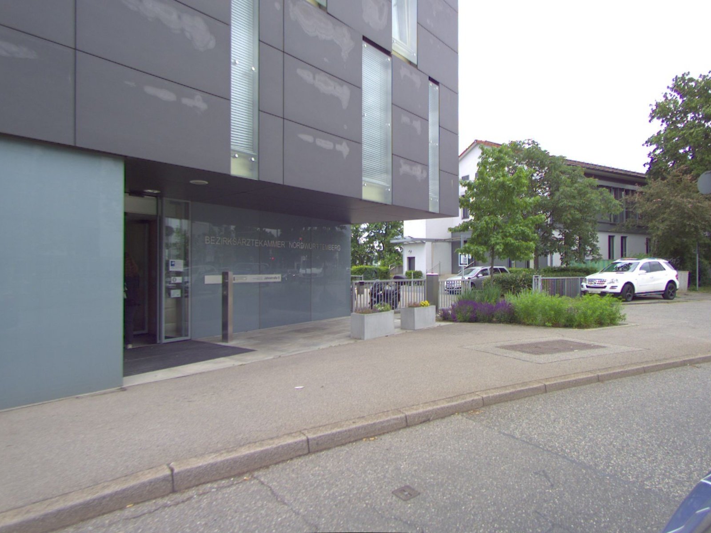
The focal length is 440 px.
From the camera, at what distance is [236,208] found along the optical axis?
10034mm

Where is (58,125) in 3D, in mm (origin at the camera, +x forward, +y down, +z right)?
(4889, -1498, -3277)

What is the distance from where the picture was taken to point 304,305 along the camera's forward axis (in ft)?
38.9

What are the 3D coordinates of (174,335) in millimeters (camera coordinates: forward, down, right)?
(9273, 1387, -3773)

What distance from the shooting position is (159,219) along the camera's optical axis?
28.6ft

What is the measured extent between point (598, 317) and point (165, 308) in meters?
10.4

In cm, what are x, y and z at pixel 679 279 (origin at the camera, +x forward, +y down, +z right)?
(2364, 65, 1748)

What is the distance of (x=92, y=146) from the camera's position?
5.12m

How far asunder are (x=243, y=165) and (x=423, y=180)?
4.87 meters

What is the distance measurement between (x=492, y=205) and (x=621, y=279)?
7.96 m

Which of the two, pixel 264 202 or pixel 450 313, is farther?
pixel 450 313

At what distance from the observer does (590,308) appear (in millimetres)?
10435

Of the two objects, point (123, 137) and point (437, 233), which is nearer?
point (123, 137)

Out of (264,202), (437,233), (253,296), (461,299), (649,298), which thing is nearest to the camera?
(264,202)

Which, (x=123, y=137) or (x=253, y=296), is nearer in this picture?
(x=123, y=137)

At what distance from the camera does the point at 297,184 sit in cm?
743

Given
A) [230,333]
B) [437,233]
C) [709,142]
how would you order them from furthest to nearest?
[437,233] > [709,142] > [230,333]

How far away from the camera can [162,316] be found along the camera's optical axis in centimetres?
860

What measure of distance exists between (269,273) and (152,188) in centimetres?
325

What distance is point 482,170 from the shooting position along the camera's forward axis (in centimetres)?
1334

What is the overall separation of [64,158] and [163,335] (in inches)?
204

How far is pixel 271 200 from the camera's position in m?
9.30

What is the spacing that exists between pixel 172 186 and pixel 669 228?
26763mm
